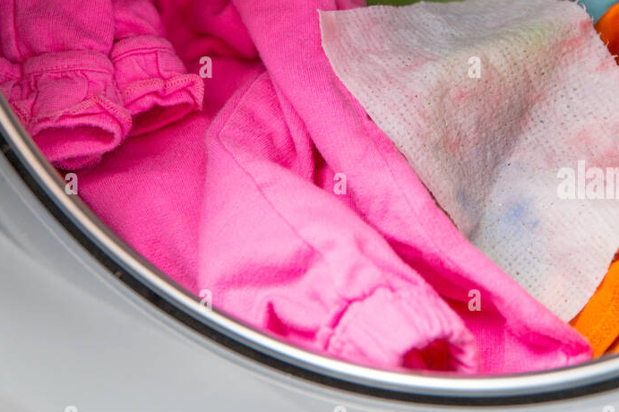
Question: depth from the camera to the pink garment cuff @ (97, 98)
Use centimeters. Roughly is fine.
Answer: around 66 cm

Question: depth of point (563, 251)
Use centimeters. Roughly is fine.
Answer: around 68 cm

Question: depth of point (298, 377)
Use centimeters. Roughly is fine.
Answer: around 61 cm

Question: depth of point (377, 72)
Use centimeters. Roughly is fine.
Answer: around 70 cm

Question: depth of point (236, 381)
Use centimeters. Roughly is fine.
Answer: around 61 cm

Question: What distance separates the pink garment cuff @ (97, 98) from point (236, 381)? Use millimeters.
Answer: around 125 mm

